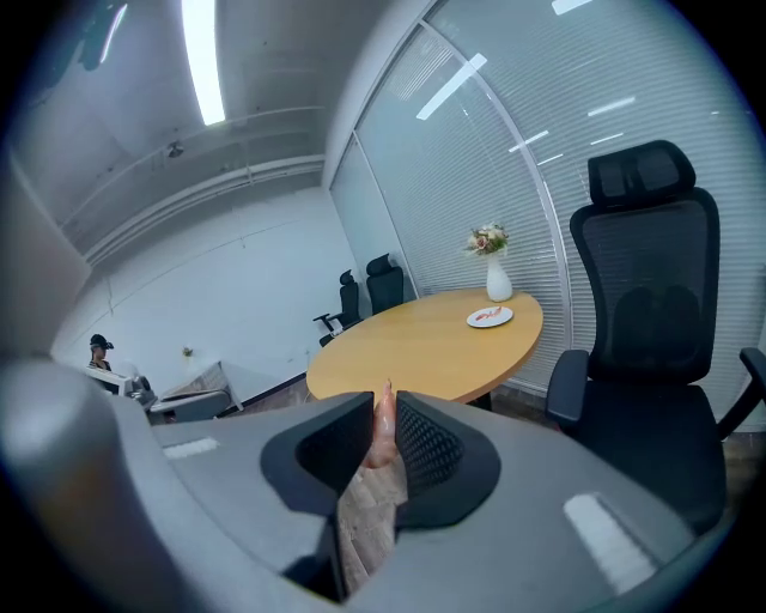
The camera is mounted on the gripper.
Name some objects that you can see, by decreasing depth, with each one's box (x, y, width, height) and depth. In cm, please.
1. black office chair: [312, 269, 49, 78], 231.7 cm
2. black office chair: [366, 254, 37, 61], 171.6 cm
3. white vase: [486, 254, 26, 48], 64.7 cm
4. white plate: [467, 306, 46, 22], 52.8 cm

